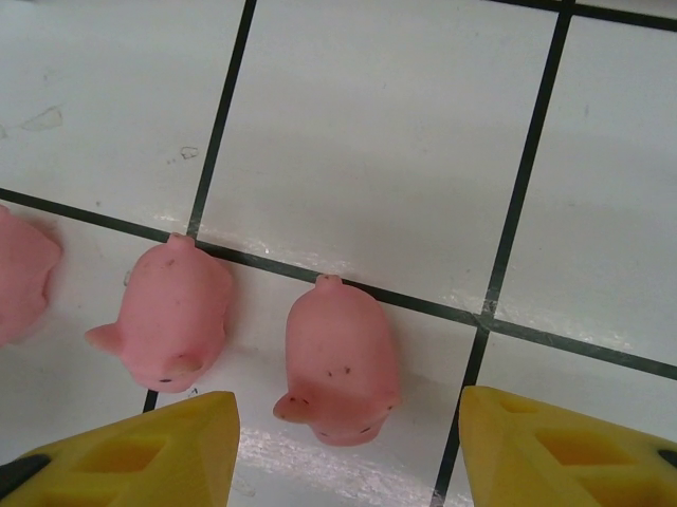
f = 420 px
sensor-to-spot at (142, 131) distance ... 14.5 cm.
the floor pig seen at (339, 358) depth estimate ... 10.9 cm.
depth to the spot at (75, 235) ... 14.7 cm.
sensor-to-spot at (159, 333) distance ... 11.6 cm.
